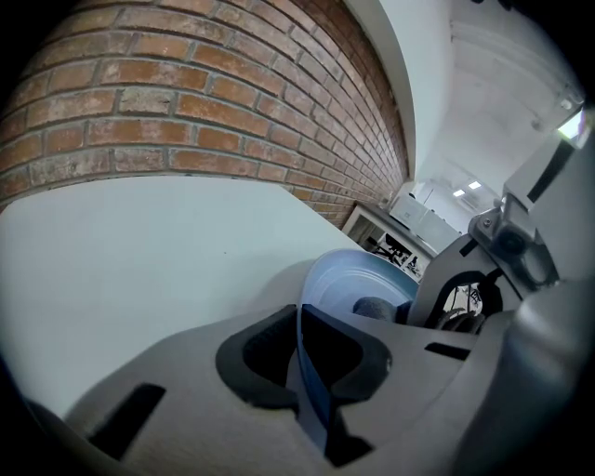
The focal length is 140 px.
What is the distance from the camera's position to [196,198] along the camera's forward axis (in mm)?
217

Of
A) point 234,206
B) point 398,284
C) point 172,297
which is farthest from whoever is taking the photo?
point 234,206

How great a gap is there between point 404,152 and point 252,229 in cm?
180.4

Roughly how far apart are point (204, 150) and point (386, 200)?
6.354ft

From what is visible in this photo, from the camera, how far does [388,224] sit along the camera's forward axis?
0.879 meters

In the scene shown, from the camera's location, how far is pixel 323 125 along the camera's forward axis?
0.424 metres

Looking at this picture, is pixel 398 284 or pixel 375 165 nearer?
pixel 398 284

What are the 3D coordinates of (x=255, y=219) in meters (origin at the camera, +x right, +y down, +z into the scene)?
(-0.073, -0.031, 0.235)

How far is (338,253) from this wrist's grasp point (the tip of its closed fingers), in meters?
0.084

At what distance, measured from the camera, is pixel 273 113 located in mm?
303

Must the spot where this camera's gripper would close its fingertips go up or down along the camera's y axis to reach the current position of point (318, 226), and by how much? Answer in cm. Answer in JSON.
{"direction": "up", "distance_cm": 7.9}

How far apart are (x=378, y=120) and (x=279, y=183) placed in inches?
27.59

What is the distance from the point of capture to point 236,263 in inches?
5.86

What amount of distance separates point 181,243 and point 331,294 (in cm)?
18.5

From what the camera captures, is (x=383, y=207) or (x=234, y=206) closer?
(x=234, y=206)

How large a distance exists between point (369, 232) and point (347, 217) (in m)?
1.283

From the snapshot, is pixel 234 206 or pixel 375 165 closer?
pixel 234 206

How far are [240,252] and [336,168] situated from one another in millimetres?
640

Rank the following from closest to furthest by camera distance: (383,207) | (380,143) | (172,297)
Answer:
(172,297), (380,143), (383,207)

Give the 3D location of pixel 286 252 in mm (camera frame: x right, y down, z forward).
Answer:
(-15, 21, 198)

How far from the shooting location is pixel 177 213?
168 millimetres

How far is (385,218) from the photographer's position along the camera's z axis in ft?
3.086

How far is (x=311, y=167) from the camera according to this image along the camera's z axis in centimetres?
52.8

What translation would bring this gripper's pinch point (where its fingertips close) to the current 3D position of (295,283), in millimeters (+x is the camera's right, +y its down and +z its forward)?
(-11, -1, 49)

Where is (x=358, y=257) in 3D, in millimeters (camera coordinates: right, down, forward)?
(88, 29, 194)

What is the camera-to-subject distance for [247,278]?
140 mm

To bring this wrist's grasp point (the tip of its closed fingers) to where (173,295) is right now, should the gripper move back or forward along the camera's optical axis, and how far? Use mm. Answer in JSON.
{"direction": "back", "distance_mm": 18}
